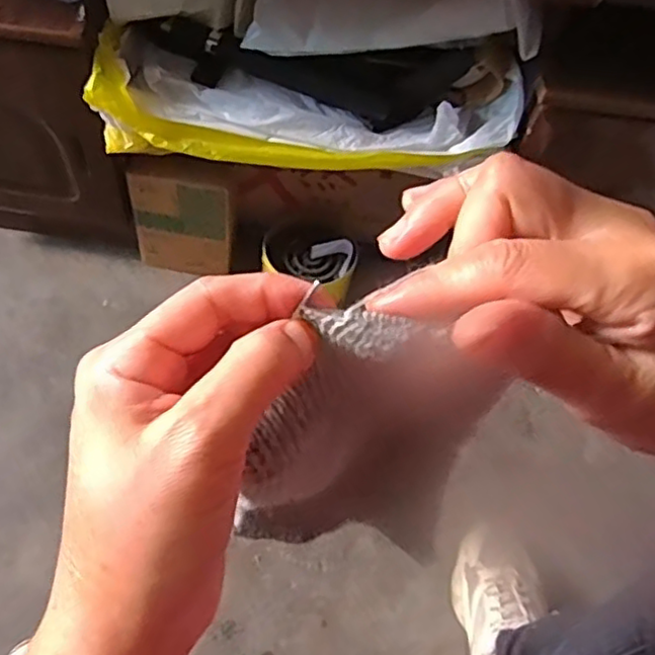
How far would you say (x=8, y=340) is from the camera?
94.8 centimetres

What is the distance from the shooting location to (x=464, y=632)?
83.9cm

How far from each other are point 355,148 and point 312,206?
0.26 meters

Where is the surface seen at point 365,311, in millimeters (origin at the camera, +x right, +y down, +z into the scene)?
(12, -6, 222)

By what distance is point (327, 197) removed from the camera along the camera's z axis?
0.97 m

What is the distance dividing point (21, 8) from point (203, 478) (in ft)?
2.19

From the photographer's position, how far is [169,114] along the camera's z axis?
70.9cm

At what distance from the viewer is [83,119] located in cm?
73.7

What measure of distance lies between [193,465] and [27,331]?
0.88m

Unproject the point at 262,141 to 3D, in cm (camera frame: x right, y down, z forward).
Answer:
(-7.3, -21.0, 72.6)

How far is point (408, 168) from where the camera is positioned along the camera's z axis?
2.480 feet

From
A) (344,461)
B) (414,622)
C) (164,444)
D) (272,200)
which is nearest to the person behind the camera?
(164,444)

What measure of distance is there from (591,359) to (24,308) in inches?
37.11

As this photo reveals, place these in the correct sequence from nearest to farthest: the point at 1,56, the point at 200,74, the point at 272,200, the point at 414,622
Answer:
the point at 1,56 → the point at 200,74 → the point at 414,622 → the point at 272,200

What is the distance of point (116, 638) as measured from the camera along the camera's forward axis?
186 mm

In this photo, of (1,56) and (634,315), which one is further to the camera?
(1,56)

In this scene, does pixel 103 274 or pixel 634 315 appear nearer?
pixel 634 315

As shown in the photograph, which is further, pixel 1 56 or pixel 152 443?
pixel 1 56

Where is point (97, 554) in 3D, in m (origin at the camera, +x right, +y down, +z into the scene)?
(-0.064, 0.063, 0.187)

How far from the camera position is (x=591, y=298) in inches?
7.88

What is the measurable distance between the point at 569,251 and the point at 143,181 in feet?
2.49

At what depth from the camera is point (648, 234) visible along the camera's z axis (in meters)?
0.21

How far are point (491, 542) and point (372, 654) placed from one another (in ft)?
0.64
